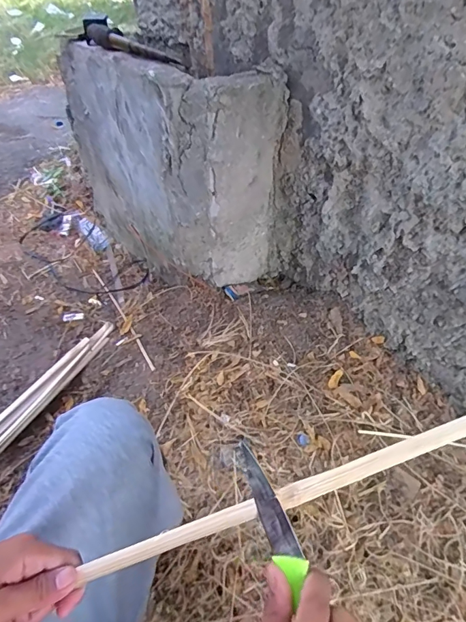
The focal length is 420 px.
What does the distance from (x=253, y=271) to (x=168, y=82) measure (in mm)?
551

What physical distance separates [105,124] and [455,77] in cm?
87.7

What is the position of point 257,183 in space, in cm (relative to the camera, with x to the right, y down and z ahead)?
(6.1, -32.1, 105.4)

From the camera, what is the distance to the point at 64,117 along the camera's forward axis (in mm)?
2045

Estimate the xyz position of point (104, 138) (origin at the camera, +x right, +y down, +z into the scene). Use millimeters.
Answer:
(-368, -495, 1203)

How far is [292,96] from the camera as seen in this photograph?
3.132 ft

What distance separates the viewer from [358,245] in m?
0.997

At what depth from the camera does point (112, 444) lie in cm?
44.8

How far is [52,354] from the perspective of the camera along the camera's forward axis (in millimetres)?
1140

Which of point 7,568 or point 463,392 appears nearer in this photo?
point 7,568

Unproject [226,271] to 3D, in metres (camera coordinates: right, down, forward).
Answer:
(-0.018, -0.111, 1.171)

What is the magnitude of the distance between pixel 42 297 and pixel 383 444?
1057 millimetres

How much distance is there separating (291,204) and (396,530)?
77.1 cm

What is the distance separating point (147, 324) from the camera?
1170 mm

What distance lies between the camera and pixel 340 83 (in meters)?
0.855

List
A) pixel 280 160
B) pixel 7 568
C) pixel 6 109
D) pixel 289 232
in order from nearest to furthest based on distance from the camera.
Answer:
pixel 7 568, pixel 280 160, pixel 289 232, pixel 6 109

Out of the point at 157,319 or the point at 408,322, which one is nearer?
the point at 408,322

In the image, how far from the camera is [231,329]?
1.097m

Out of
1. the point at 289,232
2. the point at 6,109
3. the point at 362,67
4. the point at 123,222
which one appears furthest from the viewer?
the point at 6,109

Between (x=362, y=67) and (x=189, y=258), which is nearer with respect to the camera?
(x=362, y=67)

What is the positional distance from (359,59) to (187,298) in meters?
0.693

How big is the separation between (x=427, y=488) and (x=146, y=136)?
997 mm

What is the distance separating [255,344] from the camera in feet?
3.529
